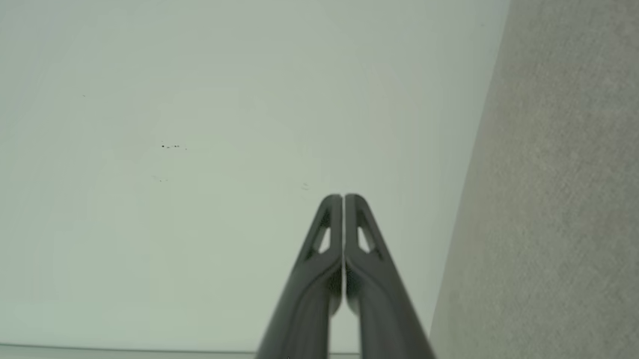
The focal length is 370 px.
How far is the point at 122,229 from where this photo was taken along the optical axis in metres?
0.760

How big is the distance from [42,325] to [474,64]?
1126mm

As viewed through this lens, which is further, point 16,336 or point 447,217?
point 16,336

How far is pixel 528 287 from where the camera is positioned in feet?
0.860

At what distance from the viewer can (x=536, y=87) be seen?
26.0 cm

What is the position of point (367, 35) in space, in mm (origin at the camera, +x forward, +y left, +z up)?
(566, -74, 224)

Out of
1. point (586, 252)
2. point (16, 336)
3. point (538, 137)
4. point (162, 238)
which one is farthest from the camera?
point (16, 336)

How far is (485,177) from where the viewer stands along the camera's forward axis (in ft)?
1.196

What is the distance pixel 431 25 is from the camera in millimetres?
546

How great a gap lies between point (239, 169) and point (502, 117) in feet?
1.540

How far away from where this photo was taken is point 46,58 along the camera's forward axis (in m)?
0.612

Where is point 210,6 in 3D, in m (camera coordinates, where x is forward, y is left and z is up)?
(0.570, 0.167, 0.266)

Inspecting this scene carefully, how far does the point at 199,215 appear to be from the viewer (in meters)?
0.727

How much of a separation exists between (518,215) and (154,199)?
0.645 metres

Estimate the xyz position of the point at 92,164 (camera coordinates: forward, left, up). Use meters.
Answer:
(0.697, 0.423, 0.027)

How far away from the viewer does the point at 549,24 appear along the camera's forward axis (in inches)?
9.65

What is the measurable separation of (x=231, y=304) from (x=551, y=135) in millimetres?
767

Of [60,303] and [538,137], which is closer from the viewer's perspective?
[538,137]

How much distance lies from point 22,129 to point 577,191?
0.836m

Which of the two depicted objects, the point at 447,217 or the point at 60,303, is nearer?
the point at 447,217

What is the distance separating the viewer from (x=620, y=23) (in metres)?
0.175

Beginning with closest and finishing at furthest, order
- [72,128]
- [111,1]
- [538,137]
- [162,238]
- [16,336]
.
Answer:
1. [538,137]
2. [111,1]
3. [72,128]
4. [162,238]
5. [16,336]

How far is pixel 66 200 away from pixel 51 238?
10.9 cm
